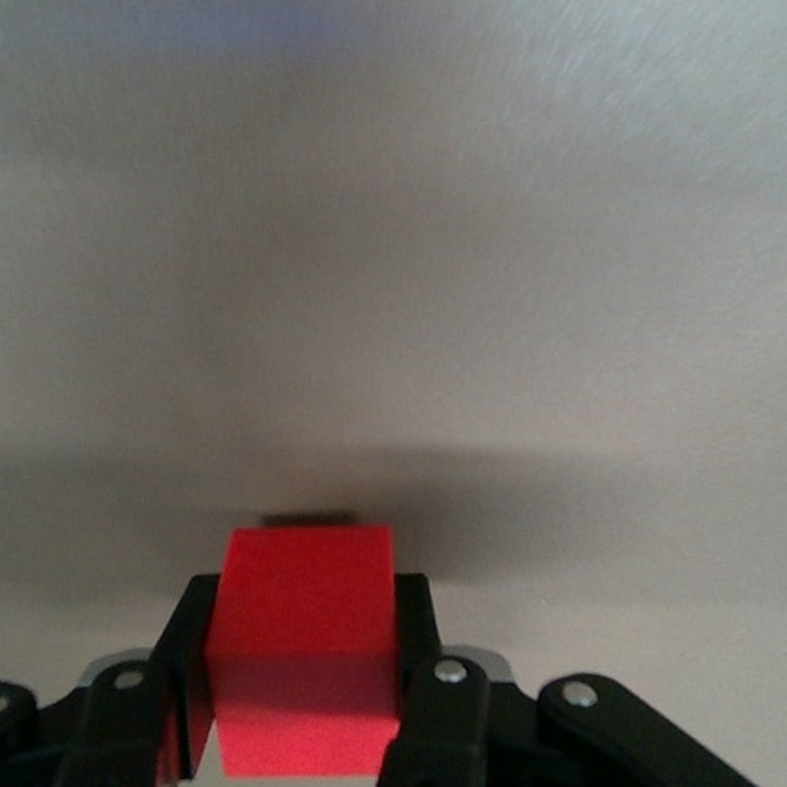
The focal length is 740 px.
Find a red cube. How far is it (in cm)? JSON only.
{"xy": [303, 678], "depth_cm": 13.1}
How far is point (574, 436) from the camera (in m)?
0.153
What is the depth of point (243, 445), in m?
0.156
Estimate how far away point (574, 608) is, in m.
0.171
